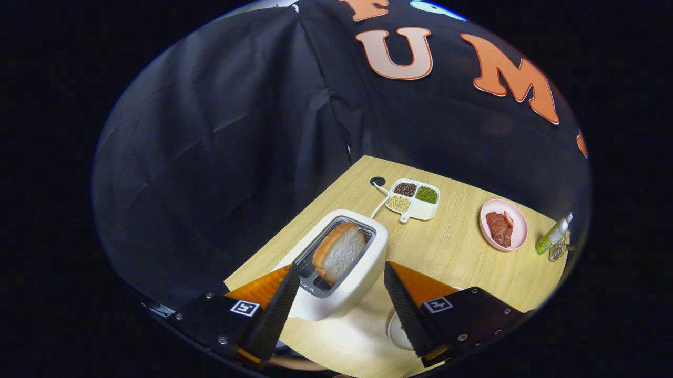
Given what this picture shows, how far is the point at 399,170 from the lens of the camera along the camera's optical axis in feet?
2.046

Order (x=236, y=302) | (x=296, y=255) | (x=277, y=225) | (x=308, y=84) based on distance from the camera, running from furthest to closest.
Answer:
1. (x=277, y=225)
2. (x=308, y=84)
3. (x=296, y=255)
4. (x=236, y=302)

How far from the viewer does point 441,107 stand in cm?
46.7

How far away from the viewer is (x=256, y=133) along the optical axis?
59.5cm

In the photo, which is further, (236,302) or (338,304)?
(338,304)

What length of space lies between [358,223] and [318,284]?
0.416 feet

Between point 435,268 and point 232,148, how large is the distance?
2.558 feet

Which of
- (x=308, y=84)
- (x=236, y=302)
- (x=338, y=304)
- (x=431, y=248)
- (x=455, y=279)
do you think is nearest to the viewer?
(x=236, y=302)

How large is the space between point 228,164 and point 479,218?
0.886 metres

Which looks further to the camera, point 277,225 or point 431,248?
point 277,225

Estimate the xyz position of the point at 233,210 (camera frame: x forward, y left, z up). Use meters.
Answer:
(0.626, 0.456, -0.069)

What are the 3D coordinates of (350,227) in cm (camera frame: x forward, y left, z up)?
(22.2, -1.2, -4.7)

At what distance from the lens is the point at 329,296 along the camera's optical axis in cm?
18.7

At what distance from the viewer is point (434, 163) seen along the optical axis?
2.222 ft

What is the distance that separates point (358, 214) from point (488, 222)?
1.339 ft

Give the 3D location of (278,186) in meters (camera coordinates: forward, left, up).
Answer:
(0.782, 0.301, 0.051)

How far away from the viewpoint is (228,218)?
0.617 metres

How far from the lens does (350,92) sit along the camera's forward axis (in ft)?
2.306

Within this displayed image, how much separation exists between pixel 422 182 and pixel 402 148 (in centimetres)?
32.2

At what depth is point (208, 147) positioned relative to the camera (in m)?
0.459

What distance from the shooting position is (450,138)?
53.4cm

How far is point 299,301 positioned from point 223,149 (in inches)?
24.31

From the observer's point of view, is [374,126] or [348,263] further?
[374,126]
